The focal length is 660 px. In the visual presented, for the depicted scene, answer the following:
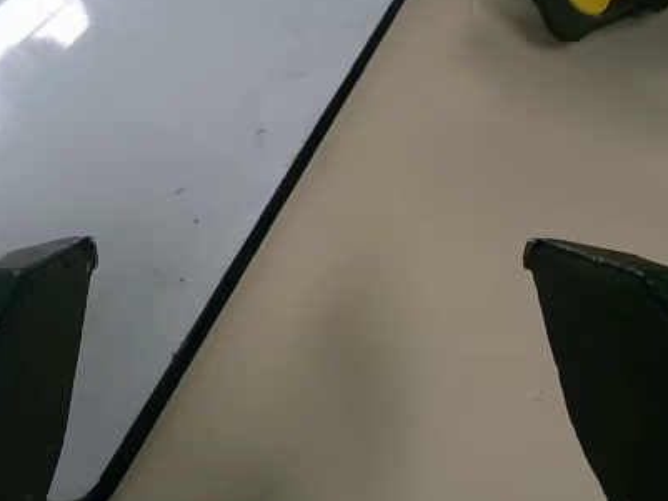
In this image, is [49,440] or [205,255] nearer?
[49,440]

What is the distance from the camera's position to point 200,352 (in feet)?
0.587

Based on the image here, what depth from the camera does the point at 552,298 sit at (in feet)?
0.337

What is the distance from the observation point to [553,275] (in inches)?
4.00

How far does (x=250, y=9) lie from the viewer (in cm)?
20.1

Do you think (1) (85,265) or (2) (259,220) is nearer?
(1) (85,265)

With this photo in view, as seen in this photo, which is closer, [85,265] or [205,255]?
[85,265]

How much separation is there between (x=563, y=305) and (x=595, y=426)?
1.7 cm

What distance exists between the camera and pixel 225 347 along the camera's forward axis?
18.0cm

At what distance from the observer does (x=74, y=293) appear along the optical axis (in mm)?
93

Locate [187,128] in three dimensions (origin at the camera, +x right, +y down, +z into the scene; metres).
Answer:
(-0.041, -0.034, 0.181)

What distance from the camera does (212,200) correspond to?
0.602 ft

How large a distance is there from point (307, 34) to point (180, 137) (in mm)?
64

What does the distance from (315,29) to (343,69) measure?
0.017 m

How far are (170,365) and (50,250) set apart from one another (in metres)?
0.083

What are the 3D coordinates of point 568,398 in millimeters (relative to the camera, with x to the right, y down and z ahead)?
(33, 21, 98)

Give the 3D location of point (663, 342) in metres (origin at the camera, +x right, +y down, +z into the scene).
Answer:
(0.036, 0.010, 0.076)

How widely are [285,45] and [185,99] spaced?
44 mm

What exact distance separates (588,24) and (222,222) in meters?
0.153

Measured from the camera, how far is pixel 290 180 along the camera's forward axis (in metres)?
0.200

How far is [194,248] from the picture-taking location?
177mm
